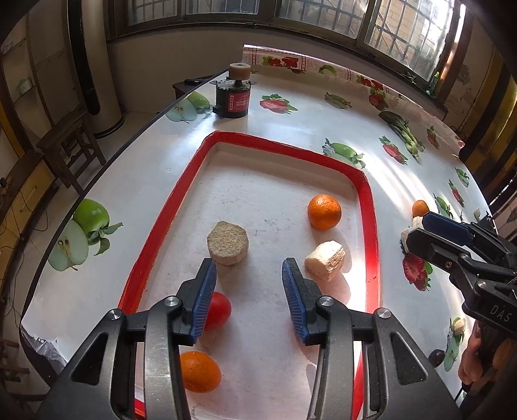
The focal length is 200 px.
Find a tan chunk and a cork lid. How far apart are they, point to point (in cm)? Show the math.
Tan chunk: pixel (226, 241), depth ~ 15.7 cm
Cork lid: pixel (239, 70), depth ~ 24.2 cm
Offset in the image plane ~ 23.4 cm
Depth offset = 24.2 - 15.7 = 8.5 cm
Total distance = sqrt(offset in the image plane**2 + depth offset**2) = sqrt(23.4**2 + 8.5**2) = 24.9 cm
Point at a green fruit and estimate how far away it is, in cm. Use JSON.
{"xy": [90, 215], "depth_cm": 16.7}
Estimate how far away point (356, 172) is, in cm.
22.4
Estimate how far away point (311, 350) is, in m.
0.136
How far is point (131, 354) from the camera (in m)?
0.060
